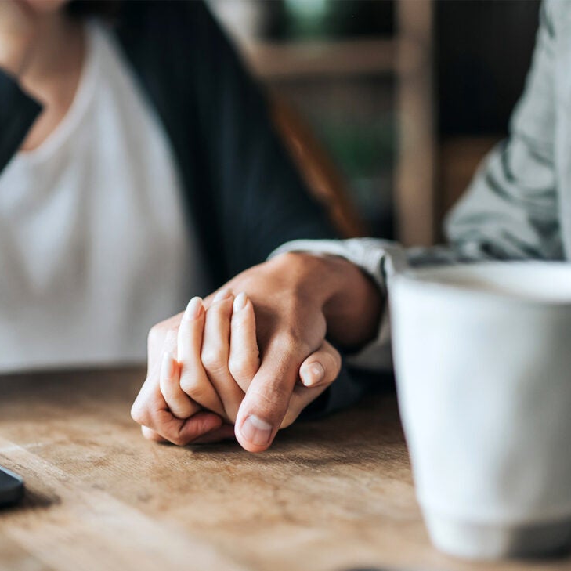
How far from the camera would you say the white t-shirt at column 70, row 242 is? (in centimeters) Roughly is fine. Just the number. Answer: 124
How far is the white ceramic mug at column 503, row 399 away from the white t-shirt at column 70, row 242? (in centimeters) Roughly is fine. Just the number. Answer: 74
